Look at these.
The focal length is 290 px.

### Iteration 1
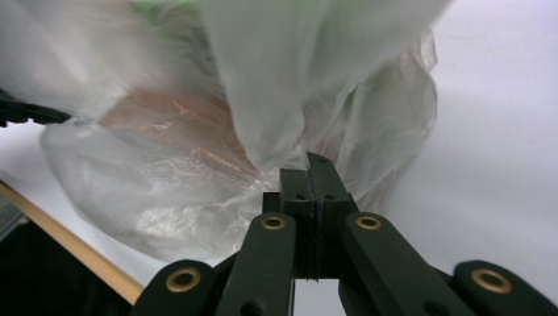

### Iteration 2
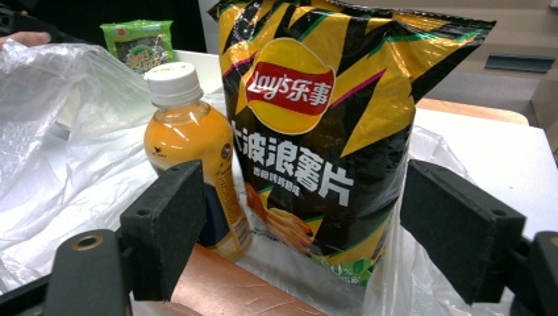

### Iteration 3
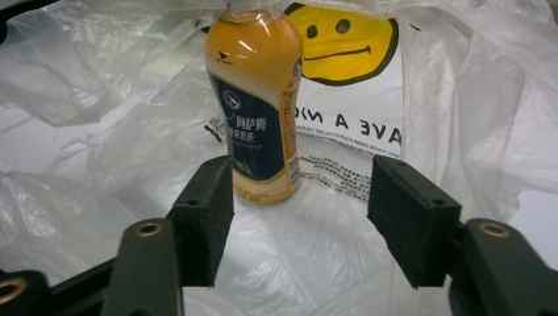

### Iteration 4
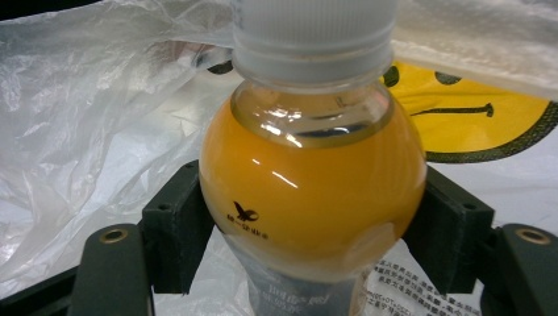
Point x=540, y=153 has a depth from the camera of 12.5 centimeters.
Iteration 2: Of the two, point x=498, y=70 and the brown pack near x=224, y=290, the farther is point x=498, y=70.
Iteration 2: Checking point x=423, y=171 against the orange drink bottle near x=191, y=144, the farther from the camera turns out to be the orange drink bottle near x=191, y=144.
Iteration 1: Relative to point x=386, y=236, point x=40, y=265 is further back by 27.4 centimeters.
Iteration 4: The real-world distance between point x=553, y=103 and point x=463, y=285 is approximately 9.6 centimeters.
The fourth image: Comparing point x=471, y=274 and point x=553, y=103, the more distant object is point x=553, y=103.
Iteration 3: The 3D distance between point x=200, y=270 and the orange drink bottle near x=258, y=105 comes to 11.4 centimeters.
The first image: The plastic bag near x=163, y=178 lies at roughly 20.4 centimeters from the camera.
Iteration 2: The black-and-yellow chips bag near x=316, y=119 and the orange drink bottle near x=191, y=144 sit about 7.9 centimeters from each other.
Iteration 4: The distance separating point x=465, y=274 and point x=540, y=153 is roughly 9.1 centimeters.
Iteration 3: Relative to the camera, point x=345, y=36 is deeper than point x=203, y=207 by 16.0 centimeters.
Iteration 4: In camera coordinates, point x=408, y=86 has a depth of 14.0 centimeters.
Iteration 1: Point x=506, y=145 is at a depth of 18.3 centimeters.
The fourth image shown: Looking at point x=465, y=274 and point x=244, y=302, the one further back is point x=244, y=302.
